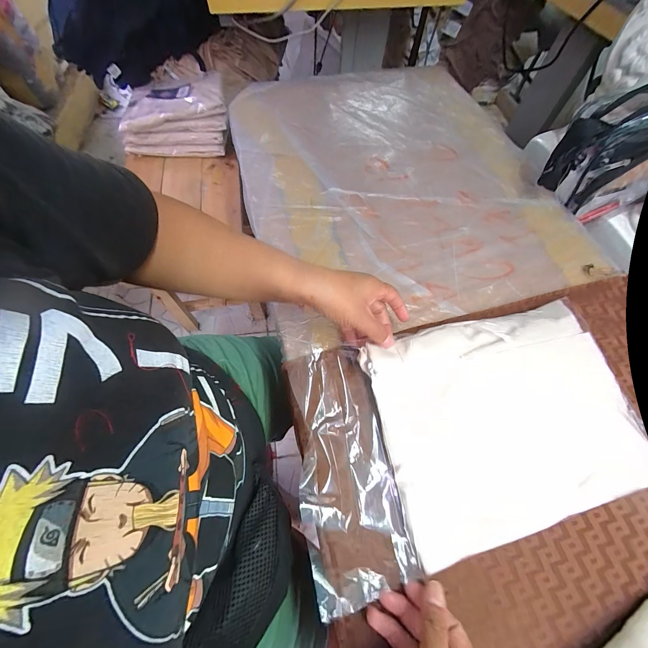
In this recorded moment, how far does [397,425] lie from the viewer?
0.950ft

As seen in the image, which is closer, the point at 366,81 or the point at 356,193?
the point at 356,193

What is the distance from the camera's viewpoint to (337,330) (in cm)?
34.7

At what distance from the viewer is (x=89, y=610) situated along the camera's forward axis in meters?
0.126

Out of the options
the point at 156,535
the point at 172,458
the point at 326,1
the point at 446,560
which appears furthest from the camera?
the point at 326,1

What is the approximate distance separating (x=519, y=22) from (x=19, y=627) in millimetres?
1482

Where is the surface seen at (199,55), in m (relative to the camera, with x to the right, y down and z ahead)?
(-0.331, -0.715, 0.759)

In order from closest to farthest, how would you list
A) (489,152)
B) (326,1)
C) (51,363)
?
(51,363)
(489,152)
(326,1)

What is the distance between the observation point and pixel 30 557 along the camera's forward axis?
121 mm

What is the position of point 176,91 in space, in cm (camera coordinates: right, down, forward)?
(-36.7, -57.9, 70.8)

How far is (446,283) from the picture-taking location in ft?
1.282

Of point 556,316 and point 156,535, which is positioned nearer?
point 156,535

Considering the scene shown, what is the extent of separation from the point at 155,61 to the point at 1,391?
104.9 centimetres

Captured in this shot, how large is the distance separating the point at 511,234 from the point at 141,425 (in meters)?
0.507

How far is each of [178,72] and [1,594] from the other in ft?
3.551

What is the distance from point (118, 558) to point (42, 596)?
2.7 centimetres

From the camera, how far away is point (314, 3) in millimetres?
566

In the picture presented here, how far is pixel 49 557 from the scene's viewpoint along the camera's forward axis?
4.90 inches

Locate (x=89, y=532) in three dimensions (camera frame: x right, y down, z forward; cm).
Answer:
(-11.4, 10.1, 13.8)

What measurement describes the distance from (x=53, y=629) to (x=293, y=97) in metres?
0.718

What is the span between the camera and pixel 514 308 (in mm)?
371

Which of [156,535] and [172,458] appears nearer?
[156,535]

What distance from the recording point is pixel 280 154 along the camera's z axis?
0.494 metres
